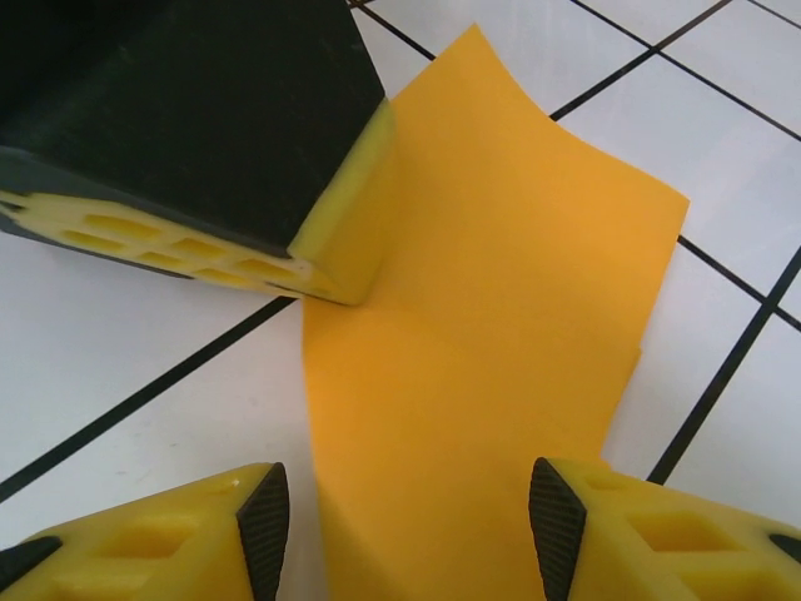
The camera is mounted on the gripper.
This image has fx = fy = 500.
1. How far past the fingertips, in the pointing direction, is the paper at (x=484, y=359)?
[a] 93 millimeters [b] 43 millimeters
b
2. If you want to line up with the paper at (x=484, y=359), is it a left or a right move?
[a] left [b] right
b
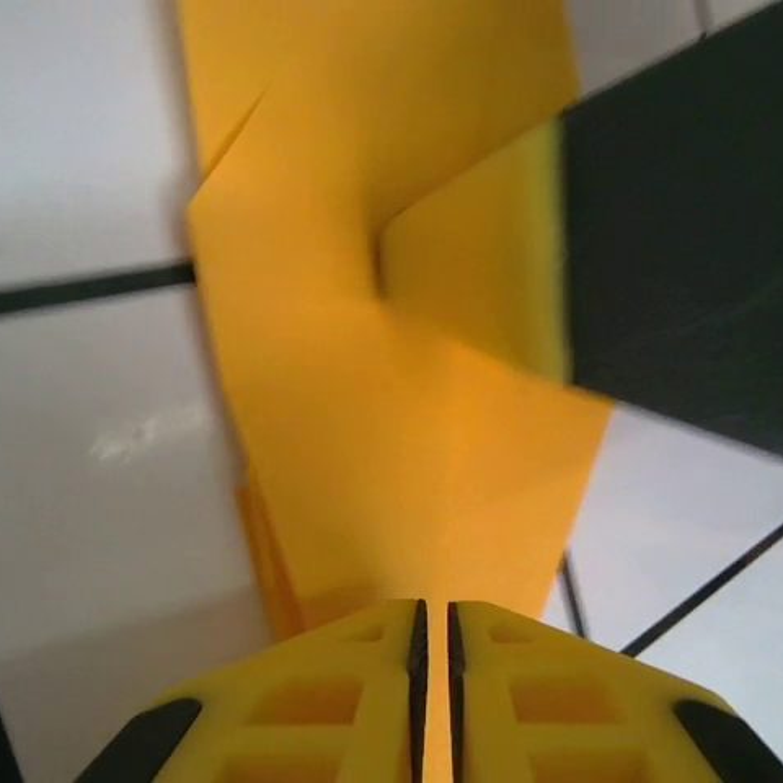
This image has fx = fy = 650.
3. How far past the fingertips, in the pointing direction, is the orange-yellow paper at (x=420, y=468)?
[a] 51 millimeters [b] 30 millimeters
b
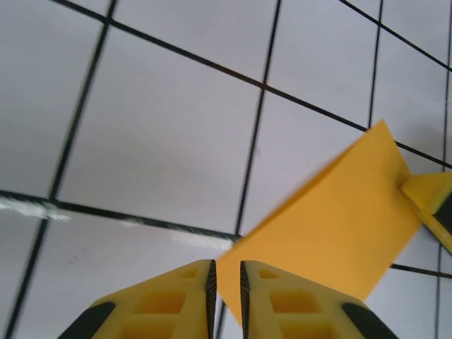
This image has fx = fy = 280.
4. How far past the fingertips, in the pointing direction, is the paper at (x=341, y=231)?
[a] 62 millimeters [b] 92 millimeters
b
